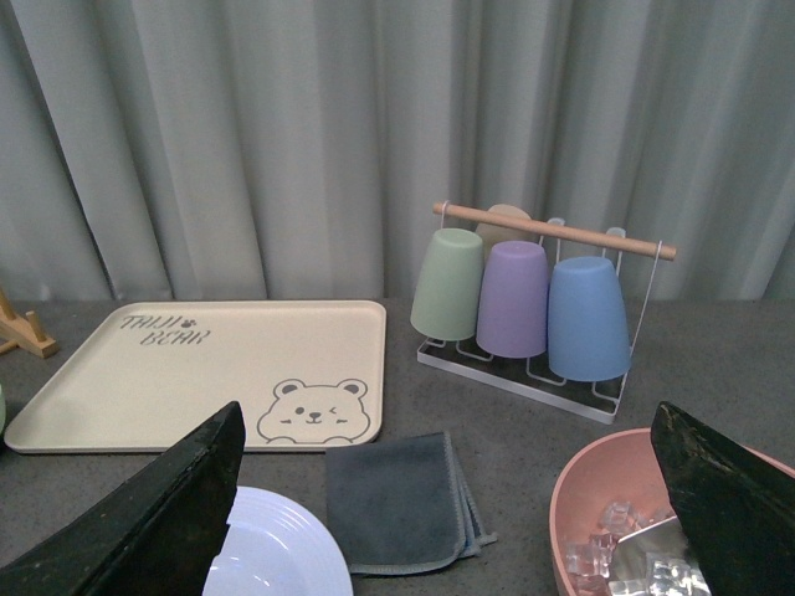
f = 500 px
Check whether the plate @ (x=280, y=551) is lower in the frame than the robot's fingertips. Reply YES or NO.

YES.

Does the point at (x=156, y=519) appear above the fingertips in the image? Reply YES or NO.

NO.

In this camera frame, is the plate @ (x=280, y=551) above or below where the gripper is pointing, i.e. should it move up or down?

Down.

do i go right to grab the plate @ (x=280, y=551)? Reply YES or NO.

NO.

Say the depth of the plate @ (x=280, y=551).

14.5 inches.

